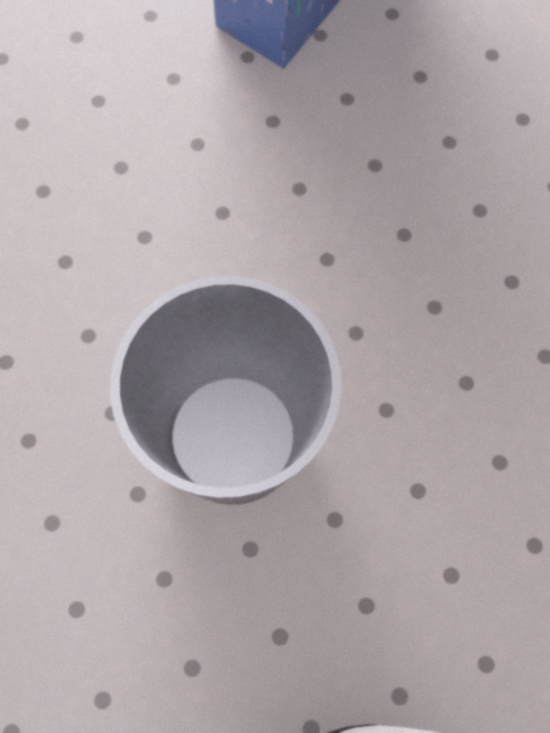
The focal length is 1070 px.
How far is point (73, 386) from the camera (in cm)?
42.7
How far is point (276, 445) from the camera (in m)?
0.416
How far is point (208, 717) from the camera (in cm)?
38.9
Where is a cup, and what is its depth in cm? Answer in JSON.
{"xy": [225, 388], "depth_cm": 42.3}
